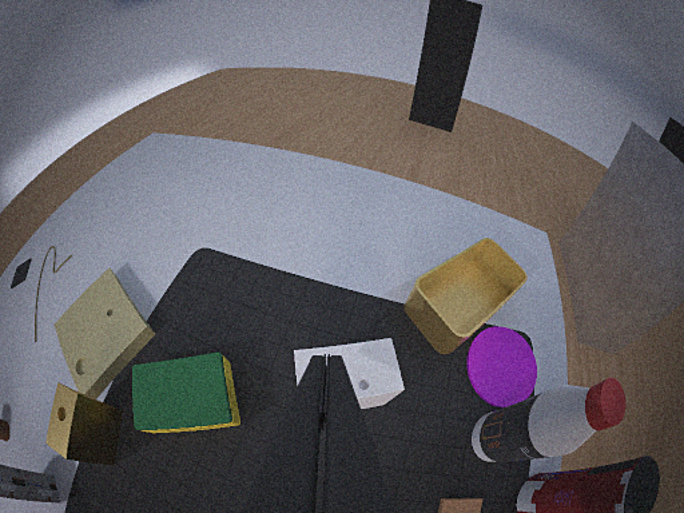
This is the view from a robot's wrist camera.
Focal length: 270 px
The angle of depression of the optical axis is 50°.
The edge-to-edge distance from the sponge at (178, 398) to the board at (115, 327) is 3.0 cm.
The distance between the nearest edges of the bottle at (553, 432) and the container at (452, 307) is 7.5 cm.
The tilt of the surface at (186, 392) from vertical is 90°.
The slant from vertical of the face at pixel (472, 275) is 90°.
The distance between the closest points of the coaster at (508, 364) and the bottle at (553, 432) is 0.5 cm.
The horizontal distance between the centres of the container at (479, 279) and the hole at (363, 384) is 16.8 cm.
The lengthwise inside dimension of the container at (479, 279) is 13.2 cm.
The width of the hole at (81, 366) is 2.1 cm.
